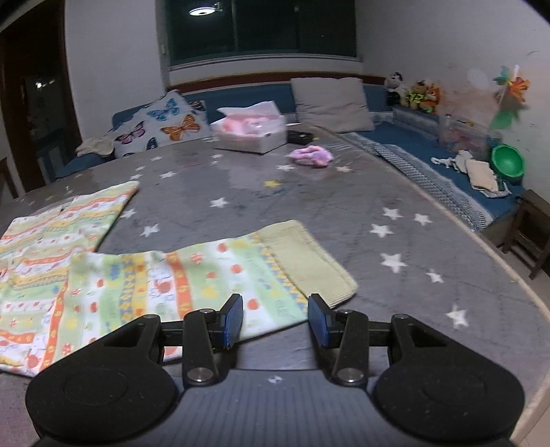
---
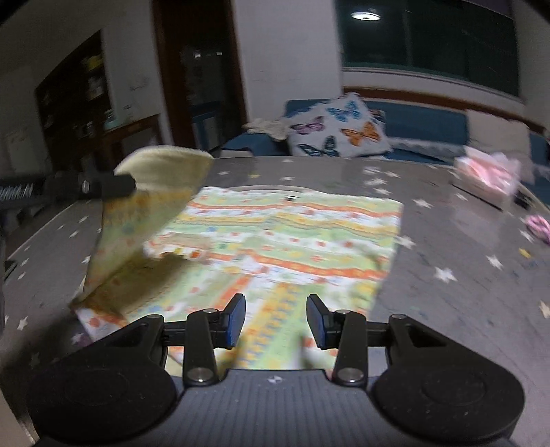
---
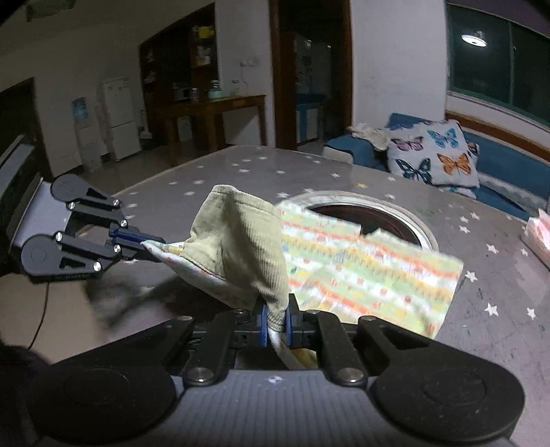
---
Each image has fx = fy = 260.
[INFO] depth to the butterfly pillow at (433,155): 51.1 inches
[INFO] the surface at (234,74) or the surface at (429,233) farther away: the surface at (234,74)
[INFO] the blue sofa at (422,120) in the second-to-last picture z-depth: 58.0 inches
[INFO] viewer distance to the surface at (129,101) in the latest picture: 133.4 inches
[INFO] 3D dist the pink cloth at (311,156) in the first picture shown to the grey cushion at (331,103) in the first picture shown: 64.4 inches
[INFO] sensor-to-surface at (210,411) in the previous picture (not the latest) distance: 1.7 inches
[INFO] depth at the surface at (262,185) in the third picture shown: 23.0 inches
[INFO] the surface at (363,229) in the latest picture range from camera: 16.4 inches
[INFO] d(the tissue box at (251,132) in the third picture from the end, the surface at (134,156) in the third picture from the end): 12.2 inches
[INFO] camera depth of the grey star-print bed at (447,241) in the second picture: 10.8 inches
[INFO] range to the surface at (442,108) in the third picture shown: 57.3 inches
